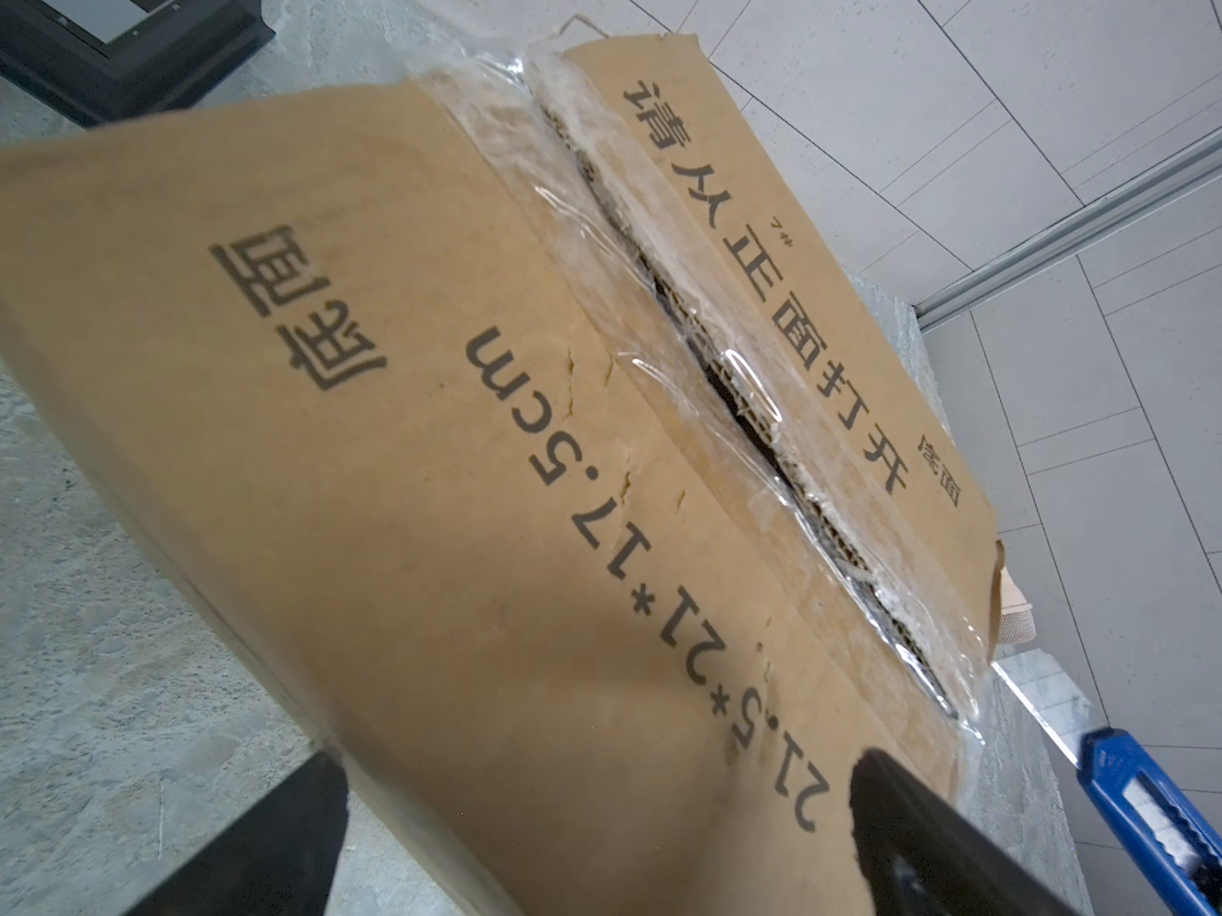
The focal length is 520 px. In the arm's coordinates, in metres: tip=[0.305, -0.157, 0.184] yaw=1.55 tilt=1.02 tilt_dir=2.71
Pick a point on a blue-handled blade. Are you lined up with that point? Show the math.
Blue-handled blade: pixel (1187, 862)
Going straight down, the gripper lands at: (593, 780)
Gap right in the image ≈ 0.212 m
Gap up in the image ≈ -0.029 m
Image right, in the arm's axes = (cos(yaw), sin(yaw)) = (cos(1.55), sin(1.55)) = (0.021, 1.000)
Image up, in the arm's axes = (-sin(yaw), cos(yaw)) = (-1.000, 0.021)
Move = gap right × image right + gap up × image up = 0.212 × (0.021, 1.000) + (-0.029) × (-1.000, 0.021) = (0.033, 0.211) m
New position = tip + move = (0.305, -0.157) + (0.033, 0.211) = (0.338, 0.054) m
Length of the move = √(0.033² + 0.211²) = 0.214 m
Lined up (within 0.02 m)? 0.214 ≥ 0.02, so no
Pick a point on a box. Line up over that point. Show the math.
Box: pixel (318, 308)
Going straight down, the gripper lands at: (593, 780)
Gap right in the image ≈ -0.059 m
Gap up in the image ≈ 0.066 m
Image right, in the arm's axes = (cos(yaw), sin(yaw)) = (cos(1.55), sin(1.55)) = (0.021, 1.000)
Image up, in the arm's axes = (-sin(yaw), cos(yaw)) = (-1.000, 0.021)
Move = gap right × image right + gap up × image up = -0.059 × (0.021, 1.000) + 0.066 × (-1.000, 0.021) = (-0.067, -0.058) m
New position = tip + move = (0.305, -0.157) + (-0.067, -0.058) = (0.238, -0.215) m
Length of the move = √((-0.067)² + (-0.058)²) = 0.089 m
Lined up before the move (within 0.02 m)? 0.089 ≥ 0.02, so no
